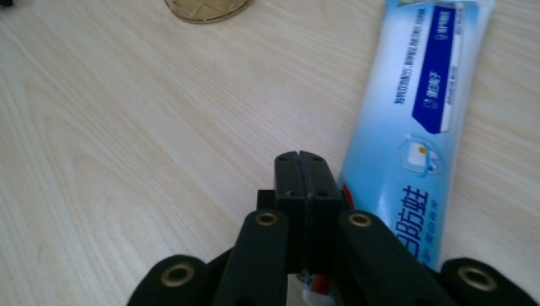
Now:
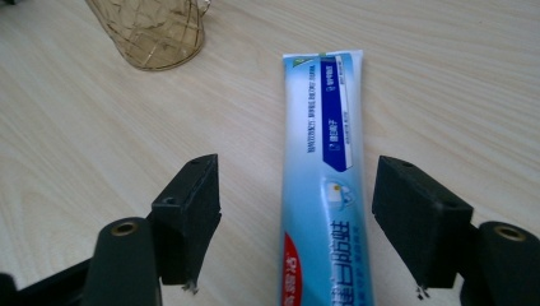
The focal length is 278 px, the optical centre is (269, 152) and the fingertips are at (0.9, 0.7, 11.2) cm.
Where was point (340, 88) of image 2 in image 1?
[454, 38]
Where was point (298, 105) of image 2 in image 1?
[394, 49]
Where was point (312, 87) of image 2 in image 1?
[417, 32]
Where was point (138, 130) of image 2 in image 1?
[190, 89]
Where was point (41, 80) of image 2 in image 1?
[83, 36]
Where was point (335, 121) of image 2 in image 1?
[439, 75]
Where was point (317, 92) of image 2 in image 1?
[422, 39]
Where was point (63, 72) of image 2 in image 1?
[105, 26]
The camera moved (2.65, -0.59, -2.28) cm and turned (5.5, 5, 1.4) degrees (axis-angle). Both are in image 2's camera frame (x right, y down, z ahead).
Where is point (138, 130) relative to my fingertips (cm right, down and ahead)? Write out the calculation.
Same point in image 1: (190, 89)
Lens distortion: small
Without the rotation = (190, 89) rotated by (-5.5, -5, -1.4) degrees = (163, 117)
Parallax in x = 163 - 138 = 25 px
Pixels from centre = 163 - 269 = -106 px
Depth = (focal length * move right - pixels from centre * move ahead) / parallax = (278 * 2.65 - (-106) * (-2.28)) / 25 = (736.7 - 241.68) / 25 = 495.02 / 25 = 19.8 cm
Right of the camera = (x - centre x) * depth / focal length = (138 - 269) * 19.8 / 278 = -9.3 cm
Down from the camera = (y - centre y) * depth / focal length = (130 - 152) * 19.8 / 278 = -1.6 cm
Offset = (right, down, depth) - fingertips = (-9.3, -1.6, 19.8) - (0.9, 0.7, 11.2) = (-10.2, -2.3, 8.6) cm
Between the fingers? no
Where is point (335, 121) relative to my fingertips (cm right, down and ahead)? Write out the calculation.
Same point in image 1: (439, 75)
Lens distortion: small
Without the rotation = (439, 75) rotated by (-5.5, -5, -1.4) degrees = (403, 102)
Parallax in x = 403 - 335 = 68 px
Pixels from centre = 403 - 269 = 134 px
Depth = (focal length * move right - pixels from centre * move ahead) / parallax = (278 * 2.65 - 134 * (-2.28)) / 68 = (736.7 - (-305.52)) / 68 = 1042.22 / 68 = 15.3 cm
Right of the camera = (x - centre x) * depth / focal length = (335 - 269) * 15.3 / 278 = 3.6 cm
Down from the camera = (y - centre y) * depth / focal length = (121 - 152) * 15.3 / 278 = -1.7 cm
Offset = (right, down, depth) - fingertips = (3.6, -1.7, 15.3) - (0.9, 0.7, 11.2) = (2.7, -2.4, 4.1) cm
Between the fingers? no
